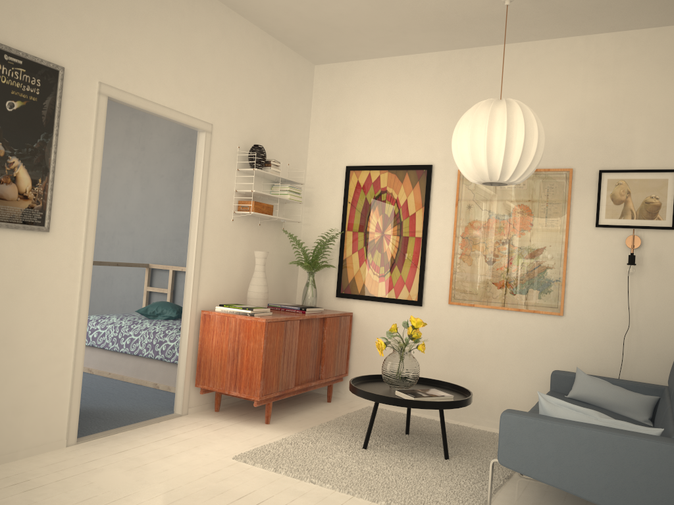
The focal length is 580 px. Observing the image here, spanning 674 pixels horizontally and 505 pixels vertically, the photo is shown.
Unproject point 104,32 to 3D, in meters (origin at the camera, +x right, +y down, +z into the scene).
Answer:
(-1.31, -1.21, 3.28)

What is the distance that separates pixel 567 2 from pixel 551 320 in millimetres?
2138

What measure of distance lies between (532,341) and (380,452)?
1.48 metres

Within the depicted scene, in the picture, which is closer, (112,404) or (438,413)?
(112,404)

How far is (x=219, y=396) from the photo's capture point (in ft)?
13.7

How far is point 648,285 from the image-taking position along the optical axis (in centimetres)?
390

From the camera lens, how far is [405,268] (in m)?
4.71

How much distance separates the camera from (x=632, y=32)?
4.05 meters

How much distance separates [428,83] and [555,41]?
3.25 ft

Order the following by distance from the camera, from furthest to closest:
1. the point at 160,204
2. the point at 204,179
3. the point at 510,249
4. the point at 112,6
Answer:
1. the point at 160,204
2. the point at 510,249
3. the point at 204,179
4. the point at 112,6

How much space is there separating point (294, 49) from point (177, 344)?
8.60 feet

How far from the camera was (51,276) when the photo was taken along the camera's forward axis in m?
3.07

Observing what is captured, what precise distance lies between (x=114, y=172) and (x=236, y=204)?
270 centimetres

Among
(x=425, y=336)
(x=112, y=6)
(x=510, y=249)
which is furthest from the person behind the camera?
(x=425, y=336)

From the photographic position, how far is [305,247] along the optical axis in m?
4.84

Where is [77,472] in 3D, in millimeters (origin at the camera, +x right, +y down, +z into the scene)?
(-1270, 1100, 2861)

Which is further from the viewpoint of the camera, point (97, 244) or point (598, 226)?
point (97, 244)

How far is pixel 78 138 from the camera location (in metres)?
3.17

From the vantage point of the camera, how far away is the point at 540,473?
251cm

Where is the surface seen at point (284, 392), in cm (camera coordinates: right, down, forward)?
(-36, 100, 404)

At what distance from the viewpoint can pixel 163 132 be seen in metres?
6.11

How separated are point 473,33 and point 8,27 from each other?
9.98 ft

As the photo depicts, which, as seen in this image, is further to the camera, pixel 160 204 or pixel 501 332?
pixel 160 204
